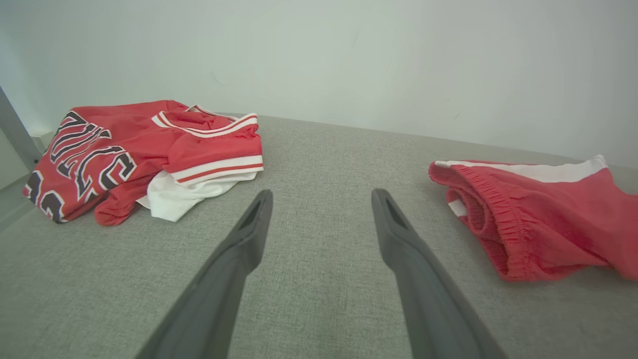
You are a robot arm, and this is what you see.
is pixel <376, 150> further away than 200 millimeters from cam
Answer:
Yep
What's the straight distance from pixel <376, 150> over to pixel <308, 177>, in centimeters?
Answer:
12.3 centimeters
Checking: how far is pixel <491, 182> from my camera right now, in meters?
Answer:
0.203 meters
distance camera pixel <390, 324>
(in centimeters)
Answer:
16.0 centimeters
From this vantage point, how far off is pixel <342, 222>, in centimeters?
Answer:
22.2 centimeters
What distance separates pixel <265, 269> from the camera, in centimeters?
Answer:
18.3 centimeters
